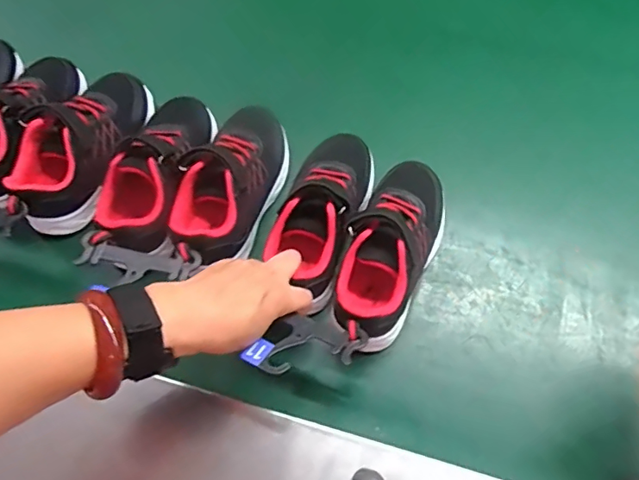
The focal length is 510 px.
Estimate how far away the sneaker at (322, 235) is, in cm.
49.6
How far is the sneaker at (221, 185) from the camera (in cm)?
50.5
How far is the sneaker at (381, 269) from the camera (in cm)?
47.9
